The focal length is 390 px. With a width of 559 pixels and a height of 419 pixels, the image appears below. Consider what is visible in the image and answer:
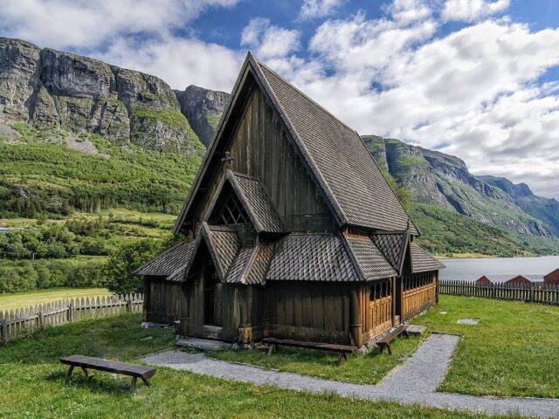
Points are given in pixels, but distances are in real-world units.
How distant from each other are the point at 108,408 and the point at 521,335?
50.1 ft

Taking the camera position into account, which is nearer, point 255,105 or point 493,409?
point 493,409

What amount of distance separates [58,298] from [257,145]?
109 ft

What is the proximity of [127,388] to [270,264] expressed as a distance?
6.45m

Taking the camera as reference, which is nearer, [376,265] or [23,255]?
[376,265]

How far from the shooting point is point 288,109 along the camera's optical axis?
55.3ft

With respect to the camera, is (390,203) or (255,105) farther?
(390,203)

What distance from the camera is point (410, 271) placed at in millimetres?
17828

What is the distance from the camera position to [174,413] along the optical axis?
8.20m

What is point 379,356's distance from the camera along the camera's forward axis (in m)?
12.8

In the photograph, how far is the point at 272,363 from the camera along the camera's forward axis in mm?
11953

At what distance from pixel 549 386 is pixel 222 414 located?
318 inches

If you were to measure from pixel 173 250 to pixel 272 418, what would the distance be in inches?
494

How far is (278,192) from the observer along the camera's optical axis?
15.9 meters

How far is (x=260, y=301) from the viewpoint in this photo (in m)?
14.2

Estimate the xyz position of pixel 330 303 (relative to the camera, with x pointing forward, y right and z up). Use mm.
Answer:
(13383, 1758, -3231)

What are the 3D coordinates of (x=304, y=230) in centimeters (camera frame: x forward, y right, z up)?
(1516, 97, -83)

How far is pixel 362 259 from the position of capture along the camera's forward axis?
1368 centimetres

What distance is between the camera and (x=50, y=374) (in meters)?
10.8

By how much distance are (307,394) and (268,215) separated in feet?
24.4

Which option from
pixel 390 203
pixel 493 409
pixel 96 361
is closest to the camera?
pixel 493 409

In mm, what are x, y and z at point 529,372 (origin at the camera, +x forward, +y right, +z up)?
(10820, 6962, -4532)

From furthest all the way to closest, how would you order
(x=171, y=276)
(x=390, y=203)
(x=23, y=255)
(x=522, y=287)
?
(x=23, y=255) → (x=522, y=287) → (x=390, y=203) → (x=171, y=276)
